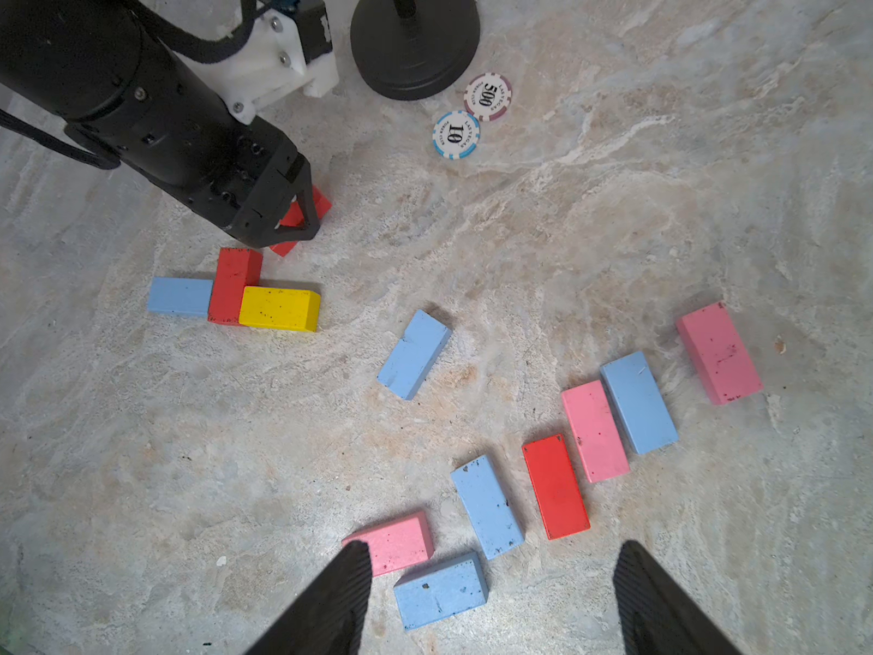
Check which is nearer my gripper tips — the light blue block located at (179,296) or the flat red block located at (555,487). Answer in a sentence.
Go with the flat red block.
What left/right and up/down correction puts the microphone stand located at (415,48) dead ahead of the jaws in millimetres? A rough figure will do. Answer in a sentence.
That's 65 mm to the left and 157 mm up.
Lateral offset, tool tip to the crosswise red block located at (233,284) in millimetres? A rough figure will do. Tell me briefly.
217 mm to the left, approximately.
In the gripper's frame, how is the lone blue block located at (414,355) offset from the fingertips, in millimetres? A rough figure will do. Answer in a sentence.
Measured from the fingertips in the tool frame, the lone blue block located at (414,355) lies 58 mm to the left, 42 mm down and 181 mm forward.
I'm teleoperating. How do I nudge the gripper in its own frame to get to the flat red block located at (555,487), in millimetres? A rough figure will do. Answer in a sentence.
The hand-frame displacement from the fingertips to the flat red block located at (555,487) is 43 mm to the right, 105 mm down and 122 mm forward.
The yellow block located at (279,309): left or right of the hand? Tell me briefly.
Should be left.
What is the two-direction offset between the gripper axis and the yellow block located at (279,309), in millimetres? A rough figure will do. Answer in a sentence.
The in-plane displacement from the gripper axis to the yellow block located at (279,309) amounts to 173 mm to the left and 21 mm down.
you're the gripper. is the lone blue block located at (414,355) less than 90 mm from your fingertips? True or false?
false
